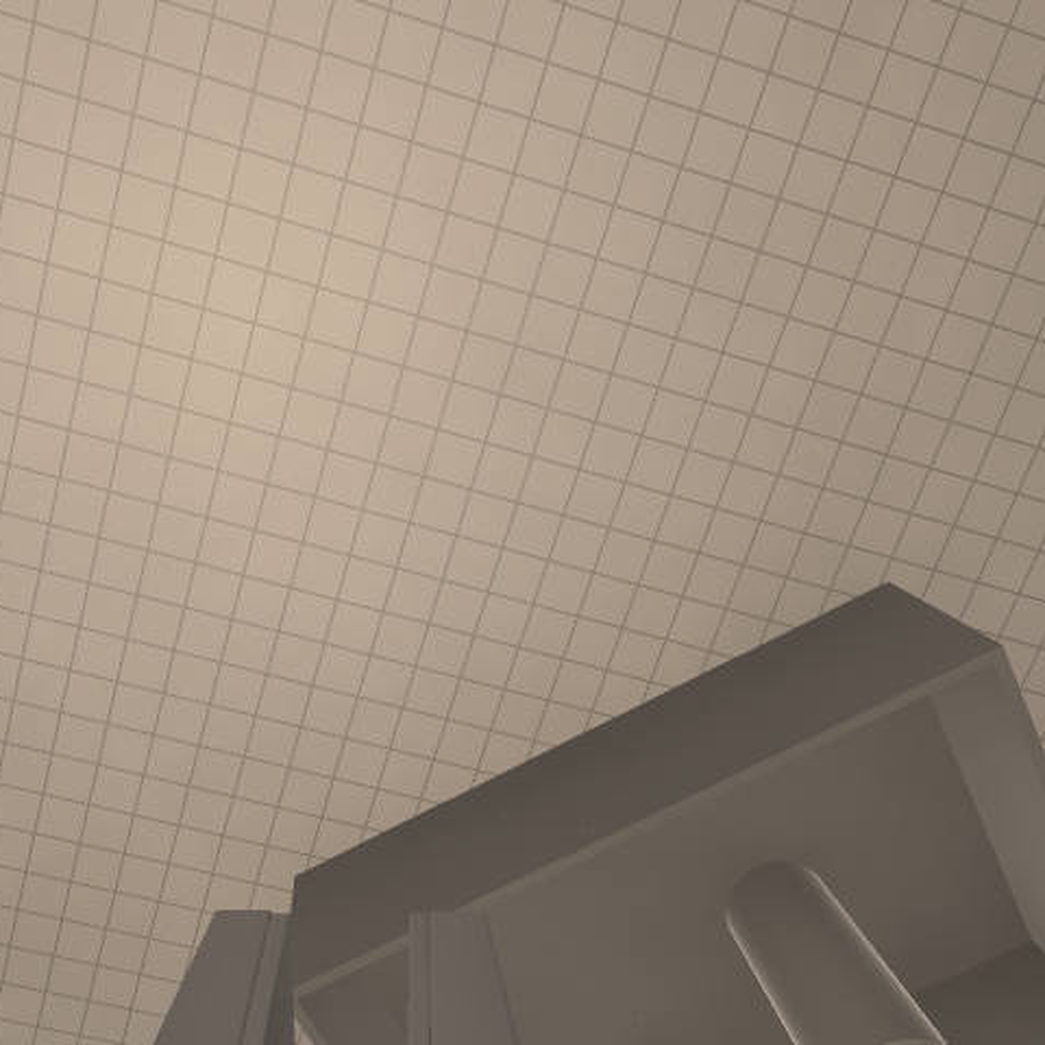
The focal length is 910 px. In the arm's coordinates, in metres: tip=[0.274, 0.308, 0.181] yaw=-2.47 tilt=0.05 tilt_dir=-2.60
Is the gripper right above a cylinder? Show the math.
Cylinder: pixel (819, 963)
Going straight down, the gripper lands at: (361, 641)
Gap right in the image ≈ 0.100 m
Gap up in the image ≈ -0.062 m
Image right, in the arm's axes = (cos(yaw), sin(yaw)) = (cos(-2.47), sin(-2.47)) = (-0.783, -0.622)
Image up, in the arm's axes = (-sin(yaw), cos(yaw)) = (0.622, -0.783)
Move = gap right × image right + gap up × image up = 0.100 × (-0.783, -0.622) + (-0.062) × (0.622, -0.783) = (-0.117, -0.014) m
New position = tip + move = (0.274, 0.308) + (-0.117, -0.014) = (0.157, 0.294) m
Distance to move = √((-0.117)² + (-0.014)²) = 0.118 m
Lined up (within 0.02 m)? 0.118 ≥ 0.02, so no
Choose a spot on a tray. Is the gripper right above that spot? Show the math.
Tray: pixel (647, 913)
Going straight down, the gripper lands at: (361, 641)
Gap right in the image ≈ 0.073 m
Gap up in the image ≈ -0.075 m
Image right, in the arm's axes = (cos(yaw), sin(yaw)) = (cos(-2.47), sin(-2.47)) = (-0.783, -0.622)
Image up, in the arm's axes = (-sin(yaw), cos(yaw)) = (0.622, -0.783)
Move = gap right × image right + gap up × image up = 0.073 × (-0.783, -0.622) + (-0.075) × (0.622, -0.783) = (-0.104, 0.013) m
New position = tip + move = (0.274, 0.308) + (-0.104, 0.013) = (0.170, 0.321) m
Distance to move = √((-0.104)² + 0.013²) = 0.105 m
Lined up (within 0.02 m)? 0.105 ≥ 0.02, so no
